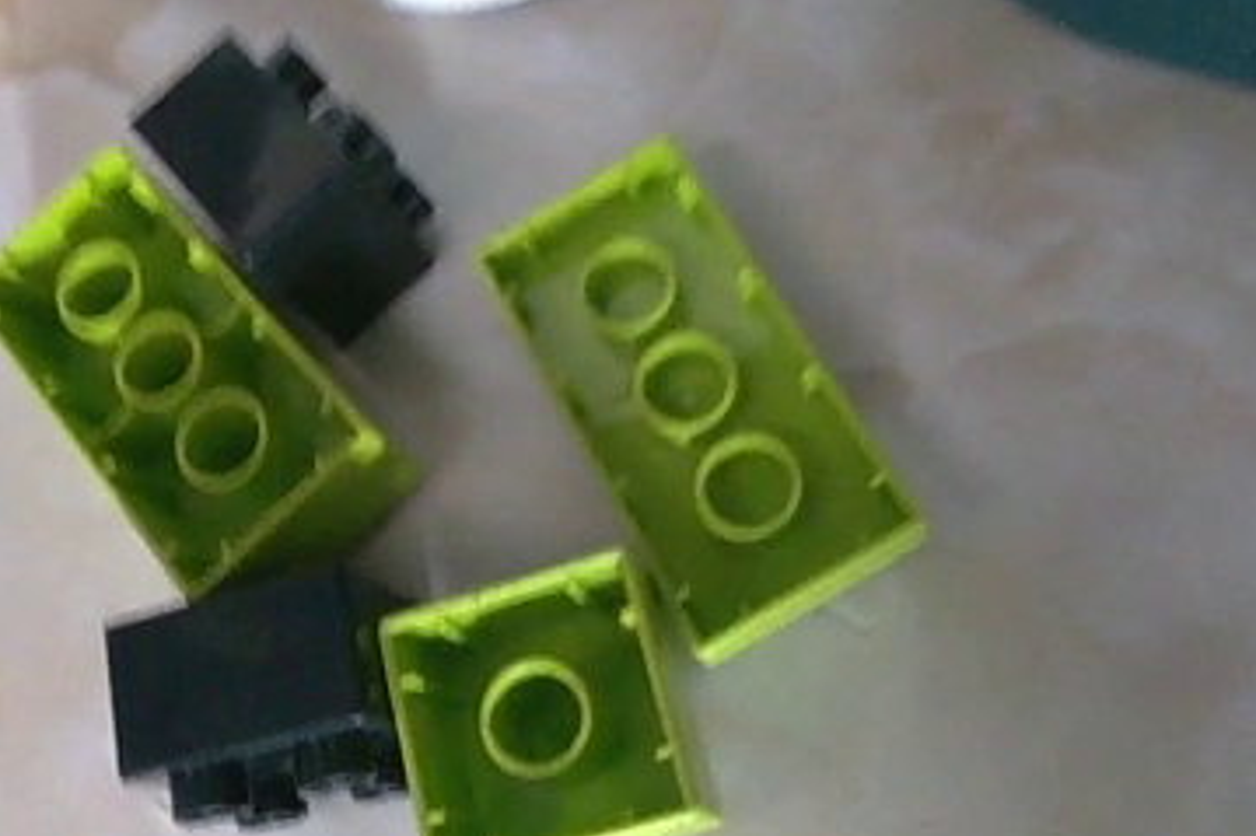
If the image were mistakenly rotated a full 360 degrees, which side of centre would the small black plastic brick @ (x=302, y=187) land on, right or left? left
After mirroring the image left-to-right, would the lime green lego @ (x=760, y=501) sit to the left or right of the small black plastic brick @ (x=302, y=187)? left
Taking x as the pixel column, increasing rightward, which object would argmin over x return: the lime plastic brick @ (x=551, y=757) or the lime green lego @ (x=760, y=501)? the lime plastic brick
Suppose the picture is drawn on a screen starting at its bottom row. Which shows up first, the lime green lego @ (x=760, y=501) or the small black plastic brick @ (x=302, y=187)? the lime green lego
